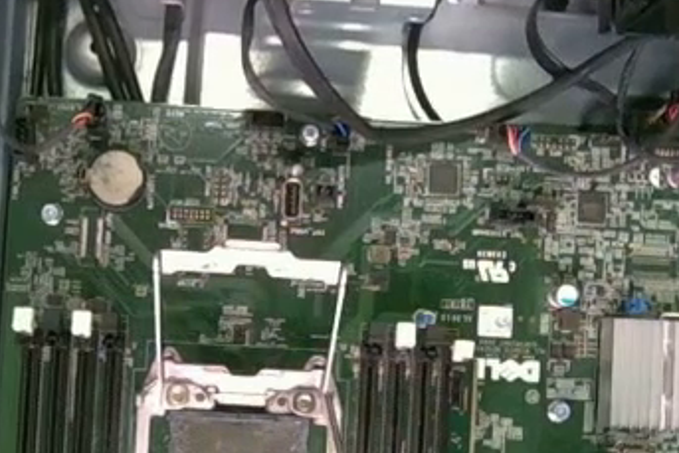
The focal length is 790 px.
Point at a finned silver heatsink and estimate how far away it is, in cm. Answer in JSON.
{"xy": [662, 366], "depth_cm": 28.9}
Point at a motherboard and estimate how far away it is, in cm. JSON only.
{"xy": [270, 317], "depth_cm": 29.5}
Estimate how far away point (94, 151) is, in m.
0.29
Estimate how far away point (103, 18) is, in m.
0.30
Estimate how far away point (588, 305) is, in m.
0.30
